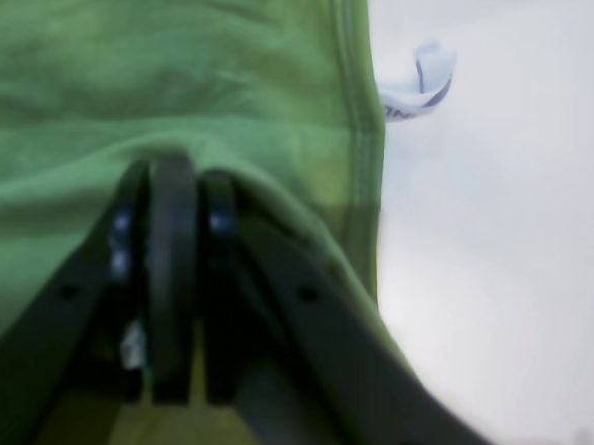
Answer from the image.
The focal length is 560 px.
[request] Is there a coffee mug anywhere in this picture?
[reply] No, there is no coffee mug in view.
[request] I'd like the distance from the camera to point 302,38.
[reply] Approximately 15.2 centimetres.
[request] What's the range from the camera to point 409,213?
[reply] Approximately 16.2 centimetres.
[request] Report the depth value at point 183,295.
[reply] Approximately 8.7 centimetres.
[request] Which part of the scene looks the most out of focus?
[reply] The dark gripper parts at the bottom are the blurriest.
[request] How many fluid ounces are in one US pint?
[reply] 16 fluid ounces
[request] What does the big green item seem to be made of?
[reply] It seems to be made of soft woven fabric.
